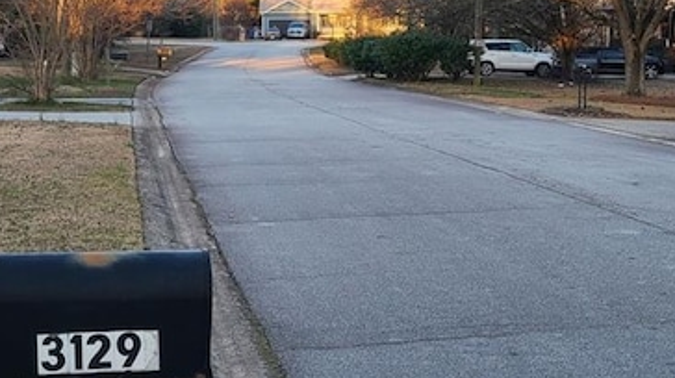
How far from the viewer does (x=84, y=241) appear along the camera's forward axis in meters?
8.34

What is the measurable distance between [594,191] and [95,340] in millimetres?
10430

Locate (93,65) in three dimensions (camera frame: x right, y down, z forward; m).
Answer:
(-8.10, -4.10, 36.72)

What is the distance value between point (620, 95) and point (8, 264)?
101 ft

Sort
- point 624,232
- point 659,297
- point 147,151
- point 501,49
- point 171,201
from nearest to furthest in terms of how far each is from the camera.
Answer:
point 659,297
point 624,232
point 171,201
point 147,151
point 501,49

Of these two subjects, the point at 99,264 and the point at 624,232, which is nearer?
the point at 99,264

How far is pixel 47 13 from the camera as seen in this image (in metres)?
23.6

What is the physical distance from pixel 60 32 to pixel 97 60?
14.2 m

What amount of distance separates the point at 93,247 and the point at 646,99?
2452 cm

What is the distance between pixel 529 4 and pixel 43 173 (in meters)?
30.9

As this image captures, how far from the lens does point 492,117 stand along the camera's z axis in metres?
24.8

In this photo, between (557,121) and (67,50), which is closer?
(557,121)

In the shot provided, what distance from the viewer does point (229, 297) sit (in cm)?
743

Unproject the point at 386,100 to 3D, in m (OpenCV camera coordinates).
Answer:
(1.34, -2.41, 30.79)

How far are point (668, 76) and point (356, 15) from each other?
688 inches

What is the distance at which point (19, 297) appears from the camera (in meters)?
2.42

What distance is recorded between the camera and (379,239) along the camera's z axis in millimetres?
9396

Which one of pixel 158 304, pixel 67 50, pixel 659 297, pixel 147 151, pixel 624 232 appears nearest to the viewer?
pixel 158 304

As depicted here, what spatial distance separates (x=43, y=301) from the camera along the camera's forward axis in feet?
7.93

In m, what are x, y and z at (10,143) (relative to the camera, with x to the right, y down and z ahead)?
(-4.80, -0.67, 16.14)

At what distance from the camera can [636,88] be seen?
31.3 metres

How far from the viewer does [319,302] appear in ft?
23.7
